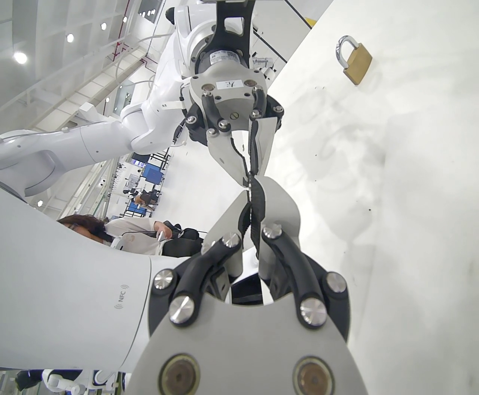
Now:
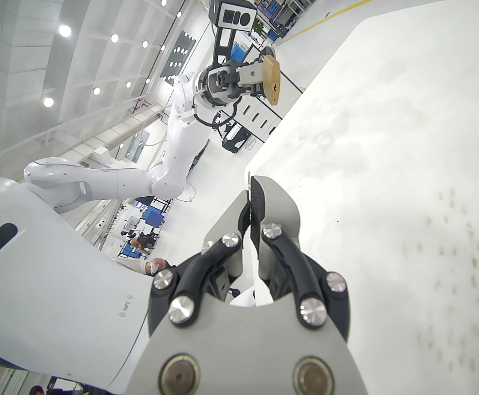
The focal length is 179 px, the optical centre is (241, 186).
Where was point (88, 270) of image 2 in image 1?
[74, 263]
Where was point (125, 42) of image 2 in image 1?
out of view
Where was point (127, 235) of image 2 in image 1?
[129, 194]
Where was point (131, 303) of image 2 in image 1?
[127, 293]
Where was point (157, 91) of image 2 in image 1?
[137, 31]
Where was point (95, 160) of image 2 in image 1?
[82, 118]
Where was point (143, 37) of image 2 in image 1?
out of view
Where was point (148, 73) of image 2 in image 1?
[124, 10]
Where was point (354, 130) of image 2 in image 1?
[397, 79]
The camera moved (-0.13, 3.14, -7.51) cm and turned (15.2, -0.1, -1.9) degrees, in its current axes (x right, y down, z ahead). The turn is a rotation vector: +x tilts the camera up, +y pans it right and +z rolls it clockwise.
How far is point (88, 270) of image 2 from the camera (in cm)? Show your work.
In image 1: (74, 263)
Lens distortion: too large to triangulate
Estimated depth ≈ 30.8 cm
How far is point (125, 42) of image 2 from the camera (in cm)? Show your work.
In image 1: out of view, so can't triangulate
Estimated depth ≈ 390.7 cm
